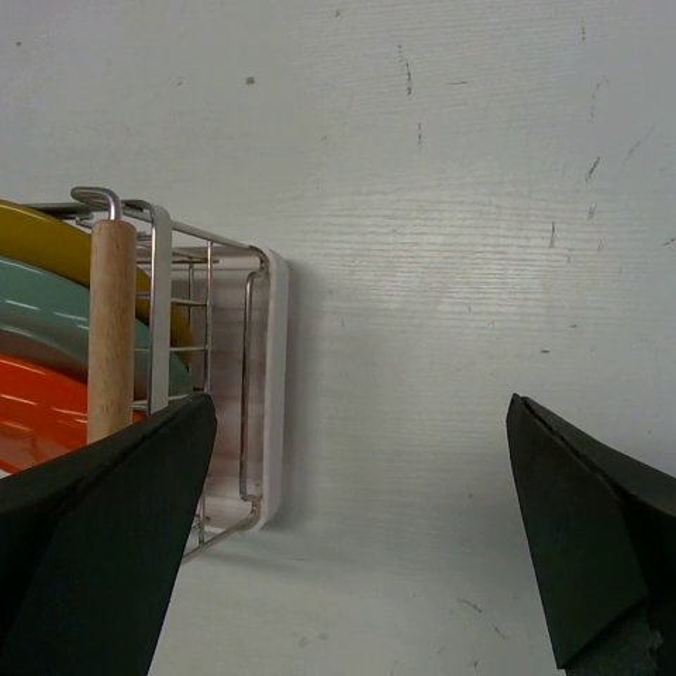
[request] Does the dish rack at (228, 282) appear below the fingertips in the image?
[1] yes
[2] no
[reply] 2
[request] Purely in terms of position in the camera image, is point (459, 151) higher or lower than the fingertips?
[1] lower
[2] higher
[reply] 2
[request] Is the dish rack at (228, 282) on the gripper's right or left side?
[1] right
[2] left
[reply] 2
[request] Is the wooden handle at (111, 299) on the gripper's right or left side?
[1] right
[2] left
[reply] 2
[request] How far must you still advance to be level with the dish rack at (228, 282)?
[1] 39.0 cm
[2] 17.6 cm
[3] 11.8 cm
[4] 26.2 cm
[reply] 2
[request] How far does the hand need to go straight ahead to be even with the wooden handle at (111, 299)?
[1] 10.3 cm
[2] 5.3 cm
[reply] 2
